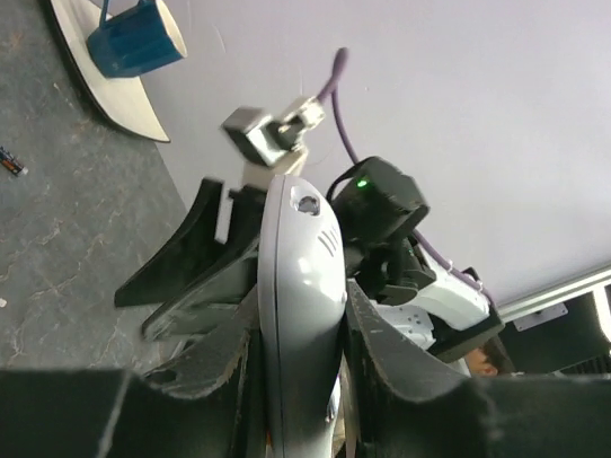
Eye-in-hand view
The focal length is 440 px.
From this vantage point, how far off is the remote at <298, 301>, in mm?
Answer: Looks like 94 millimetres.
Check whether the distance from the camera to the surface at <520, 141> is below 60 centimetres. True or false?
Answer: False
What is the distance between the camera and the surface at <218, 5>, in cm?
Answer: 72.4 centimetres, roughly.
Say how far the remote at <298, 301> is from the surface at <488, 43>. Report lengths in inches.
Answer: It's about 31.3 inches.
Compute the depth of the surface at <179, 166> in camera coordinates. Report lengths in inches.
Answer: I'd estimate 30.5 inches.
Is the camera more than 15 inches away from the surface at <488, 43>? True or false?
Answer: True
